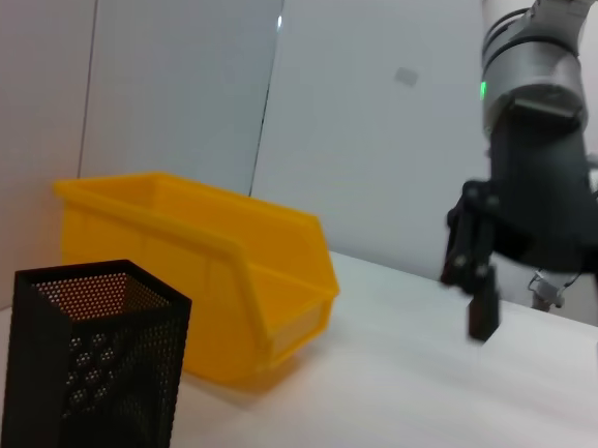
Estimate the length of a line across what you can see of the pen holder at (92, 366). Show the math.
Real size ≈ 9.7 cm
Opposite edges: (9, 349), (182, 364)
Apparent size = sqrt((182 - 9)^2 + (364 - 349)^2) = 174 px
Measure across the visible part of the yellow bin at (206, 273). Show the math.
Real size ≈ 23.7 cm
Opposite edges: (61, 241), (329, 317)
Apparent size = sqrt((329 - 61)^2 + (317 - 241)^2) = 279 px
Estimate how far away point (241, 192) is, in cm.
94.0
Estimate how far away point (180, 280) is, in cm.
47.6
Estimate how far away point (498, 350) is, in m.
0.653
